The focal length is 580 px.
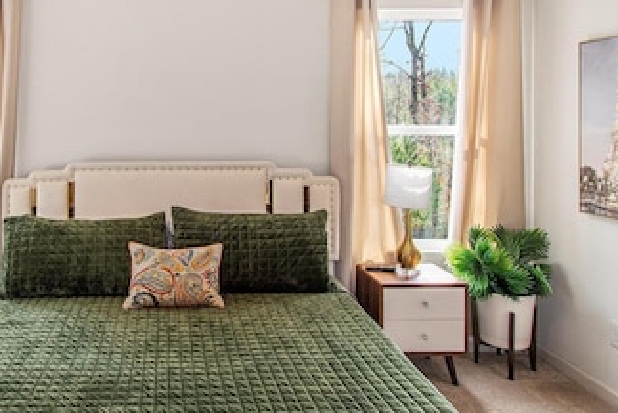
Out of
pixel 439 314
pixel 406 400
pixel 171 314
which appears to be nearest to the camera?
pixel 406 400

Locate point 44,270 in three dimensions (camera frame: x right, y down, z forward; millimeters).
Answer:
(-1279, 312, 2726)

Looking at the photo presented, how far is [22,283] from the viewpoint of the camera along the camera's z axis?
107 inches

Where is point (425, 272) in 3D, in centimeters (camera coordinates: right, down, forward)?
(64, 35, 355)

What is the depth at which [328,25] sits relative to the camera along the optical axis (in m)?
3.54

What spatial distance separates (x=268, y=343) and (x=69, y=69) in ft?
6.86

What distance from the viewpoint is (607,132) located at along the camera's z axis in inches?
126

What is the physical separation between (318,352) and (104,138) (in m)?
1.93

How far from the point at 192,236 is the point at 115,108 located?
3.35 feet

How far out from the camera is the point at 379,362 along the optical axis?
7.28ft

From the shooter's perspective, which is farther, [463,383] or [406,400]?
[463,383]

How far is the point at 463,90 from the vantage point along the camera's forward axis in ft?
12.2

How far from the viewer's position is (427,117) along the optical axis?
3.86 meters

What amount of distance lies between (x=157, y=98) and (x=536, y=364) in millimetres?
2727

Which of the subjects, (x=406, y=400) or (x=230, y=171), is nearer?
(x=406, y=400)

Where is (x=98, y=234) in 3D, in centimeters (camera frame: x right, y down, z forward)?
(-106, 14, 284)

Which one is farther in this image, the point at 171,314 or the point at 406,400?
the point at 171,314

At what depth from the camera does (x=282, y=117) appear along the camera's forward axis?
141 inches

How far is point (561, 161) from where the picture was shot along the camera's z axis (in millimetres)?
3620

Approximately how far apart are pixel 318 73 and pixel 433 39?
0.80m

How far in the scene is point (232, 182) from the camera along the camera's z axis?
3380 mm

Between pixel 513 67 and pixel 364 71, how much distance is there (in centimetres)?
91

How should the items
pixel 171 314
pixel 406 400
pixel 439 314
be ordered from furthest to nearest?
1. pixel 439 314
2. pixel 171 314
3. pixel 406 400
